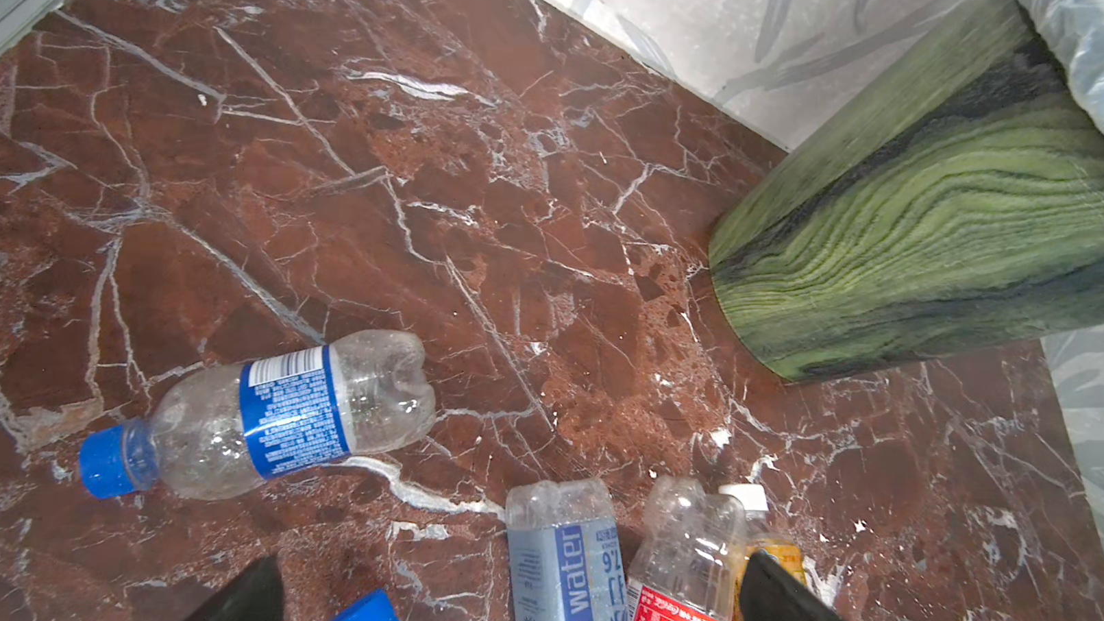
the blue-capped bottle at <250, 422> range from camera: 0.211m
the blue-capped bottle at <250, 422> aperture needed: 0.053m
